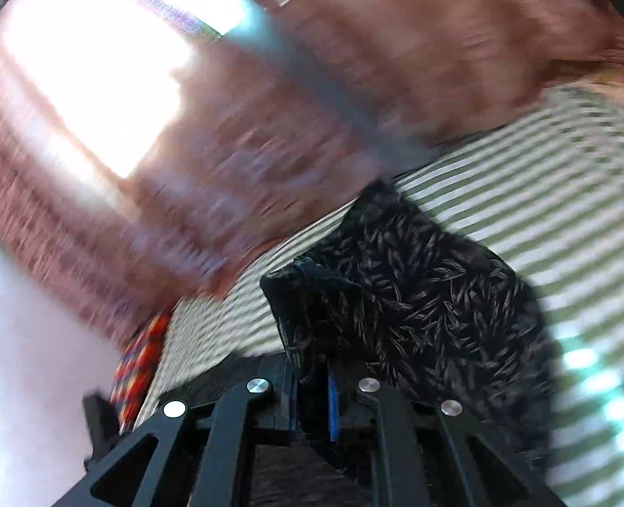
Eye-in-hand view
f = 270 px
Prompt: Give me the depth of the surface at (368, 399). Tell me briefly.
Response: 0.067m or so.

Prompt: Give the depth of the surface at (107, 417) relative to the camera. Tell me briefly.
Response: Looks like 0.244m.

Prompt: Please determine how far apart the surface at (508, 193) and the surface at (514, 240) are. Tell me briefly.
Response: About 0.076m.

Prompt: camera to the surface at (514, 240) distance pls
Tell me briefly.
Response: Estimated at 0.225m.

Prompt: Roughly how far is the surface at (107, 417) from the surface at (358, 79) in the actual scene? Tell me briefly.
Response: 0.581m or so.

